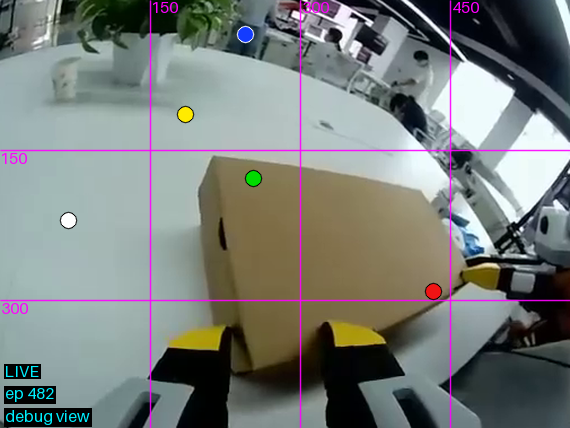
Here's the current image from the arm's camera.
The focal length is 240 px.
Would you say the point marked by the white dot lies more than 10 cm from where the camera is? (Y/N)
Y

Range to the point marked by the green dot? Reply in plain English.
The point marked by the green dot is at a depth of 17.3 cm.

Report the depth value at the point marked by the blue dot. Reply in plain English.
Relative to the camera, the point marked by the blue dot sits at a depth of 212.6 cm.

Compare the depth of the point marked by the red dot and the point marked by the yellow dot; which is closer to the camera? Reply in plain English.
Comparing the point marked by the red dot with the point marked by the yellow dot, the nearer to the camera is the point marked by the red dot.

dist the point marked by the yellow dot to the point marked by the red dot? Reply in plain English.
The straight-line distance between the point marked by the yellow dot and the point marked by the red dot is 44.9 cm.

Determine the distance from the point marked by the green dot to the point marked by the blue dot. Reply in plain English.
The distance separating the point marked by the green dot and the point marked by the blue dot is roughly 283.6 cm.

